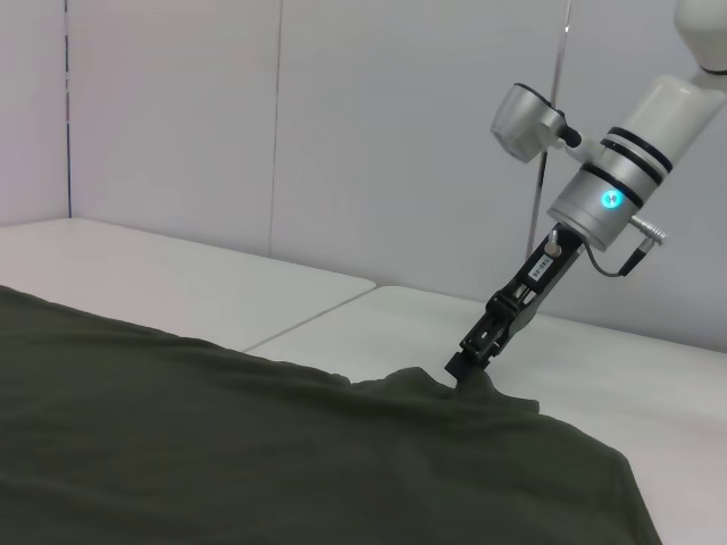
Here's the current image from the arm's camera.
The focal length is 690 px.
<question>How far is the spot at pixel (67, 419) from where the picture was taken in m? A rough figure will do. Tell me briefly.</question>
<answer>Somewhere near 0.48 m.</answer>
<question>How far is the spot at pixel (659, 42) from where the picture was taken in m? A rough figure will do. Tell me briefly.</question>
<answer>Somewhere near 0.74 m.</answer>
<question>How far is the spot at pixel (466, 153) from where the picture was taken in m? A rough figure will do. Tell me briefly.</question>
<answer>Somewhere near 0.85 m.</answer>
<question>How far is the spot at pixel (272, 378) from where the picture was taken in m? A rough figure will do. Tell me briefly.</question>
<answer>Somewhere near 0.57 m.</answer>
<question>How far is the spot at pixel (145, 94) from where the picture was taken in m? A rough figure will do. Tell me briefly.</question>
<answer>Somewhere near 1.02 m.</answer>
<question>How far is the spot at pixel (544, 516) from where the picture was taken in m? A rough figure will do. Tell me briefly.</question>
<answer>Somewhere near 0.42 m.</answer>
